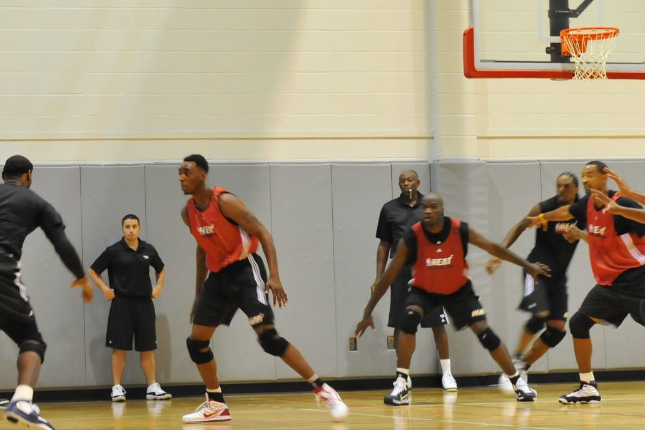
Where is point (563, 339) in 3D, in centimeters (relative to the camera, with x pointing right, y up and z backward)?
(295, -152, -2527)

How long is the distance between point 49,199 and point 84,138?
88 centimetres

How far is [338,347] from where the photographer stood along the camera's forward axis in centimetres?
2446

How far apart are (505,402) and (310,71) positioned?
282 inches

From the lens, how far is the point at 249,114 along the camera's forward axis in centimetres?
2460

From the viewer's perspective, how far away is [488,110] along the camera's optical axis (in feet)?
83.5

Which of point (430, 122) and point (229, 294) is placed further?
point (430, 122)

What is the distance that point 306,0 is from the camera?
982 inches

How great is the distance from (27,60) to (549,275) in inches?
319

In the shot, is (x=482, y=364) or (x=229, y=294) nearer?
(x=229, y=294)

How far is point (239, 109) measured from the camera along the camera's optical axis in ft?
80.6

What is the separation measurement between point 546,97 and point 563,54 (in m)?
3.68

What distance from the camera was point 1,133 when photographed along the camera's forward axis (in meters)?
23.4

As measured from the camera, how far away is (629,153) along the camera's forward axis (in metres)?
26.1

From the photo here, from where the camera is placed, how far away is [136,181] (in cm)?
2388

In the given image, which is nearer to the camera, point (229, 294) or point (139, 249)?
point (229, 294)

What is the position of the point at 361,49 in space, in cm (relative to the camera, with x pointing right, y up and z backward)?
(47, 201, -2517)

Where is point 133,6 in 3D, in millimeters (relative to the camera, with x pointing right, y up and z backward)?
(-2198, 2424, -24106)

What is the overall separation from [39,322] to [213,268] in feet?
25.1

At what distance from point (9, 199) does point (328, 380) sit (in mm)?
11435

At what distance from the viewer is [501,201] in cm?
2522
